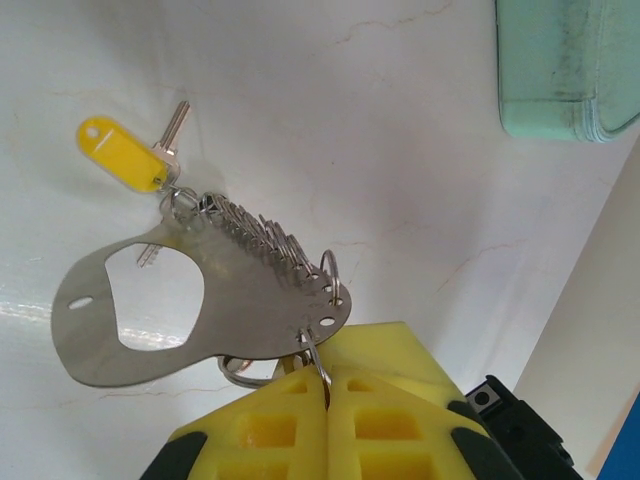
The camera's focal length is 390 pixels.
Input: i need the depth for the yellow tag
Output: 204 mm or so.
Input: Would a ruler show the yellow tag as wider than 50 mm? Write 1 for yes and 0 for no.
Output: 0
